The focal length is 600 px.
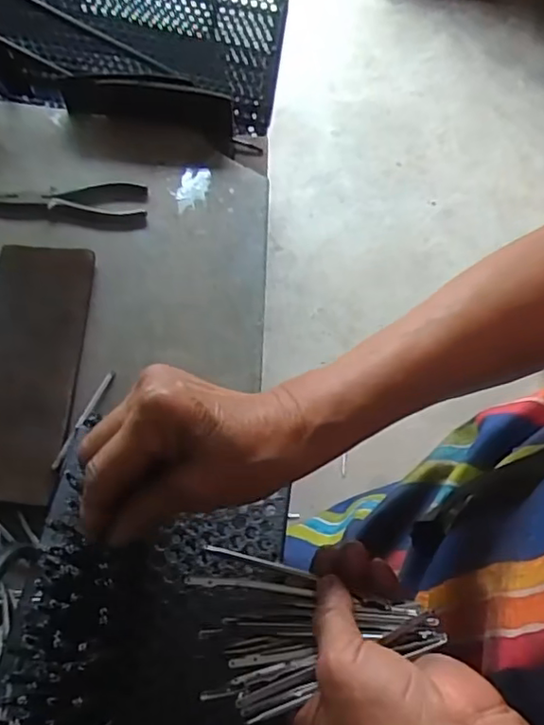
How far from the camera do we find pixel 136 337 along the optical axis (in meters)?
0.540

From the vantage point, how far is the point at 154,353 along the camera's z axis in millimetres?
534

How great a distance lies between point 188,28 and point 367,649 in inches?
29.93

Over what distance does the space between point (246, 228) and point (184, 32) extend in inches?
13.00

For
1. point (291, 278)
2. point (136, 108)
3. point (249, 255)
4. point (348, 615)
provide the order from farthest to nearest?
point (291, 278) > point (136, 108) > point (249, 255) > point (348, 615)

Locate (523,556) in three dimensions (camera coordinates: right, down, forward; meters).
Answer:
(0.125, 0.097, 0.290)

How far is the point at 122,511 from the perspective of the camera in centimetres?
29.0

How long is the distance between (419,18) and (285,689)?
198.2cm

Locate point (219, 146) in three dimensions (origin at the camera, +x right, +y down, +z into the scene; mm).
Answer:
(-58, -240, 686)

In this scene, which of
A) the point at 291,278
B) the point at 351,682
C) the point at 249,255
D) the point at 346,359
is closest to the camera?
the point at 351,682

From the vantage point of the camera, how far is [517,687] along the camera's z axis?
0.837 feet

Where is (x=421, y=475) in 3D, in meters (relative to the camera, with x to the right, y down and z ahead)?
(0.112, 0.085, 0.442)

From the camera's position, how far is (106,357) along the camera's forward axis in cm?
52.3

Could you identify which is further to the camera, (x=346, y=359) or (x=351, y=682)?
(x=346, y=359)

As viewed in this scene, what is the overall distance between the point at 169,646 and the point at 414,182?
133.7 centimetres

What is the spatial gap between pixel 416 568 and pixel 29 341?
36.4cm

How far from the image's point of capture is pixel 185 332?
0.547 meters

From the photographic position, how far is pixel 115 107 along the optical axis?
678 mm

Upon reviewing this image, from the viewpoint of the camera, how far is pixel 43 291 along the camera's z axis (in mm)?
541

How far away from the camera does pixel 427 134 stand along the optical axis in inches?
61.26

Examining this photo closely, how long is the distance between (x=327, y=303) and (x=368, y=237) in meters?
0.232

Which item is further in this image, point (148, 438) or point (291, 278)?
point (291, 278)
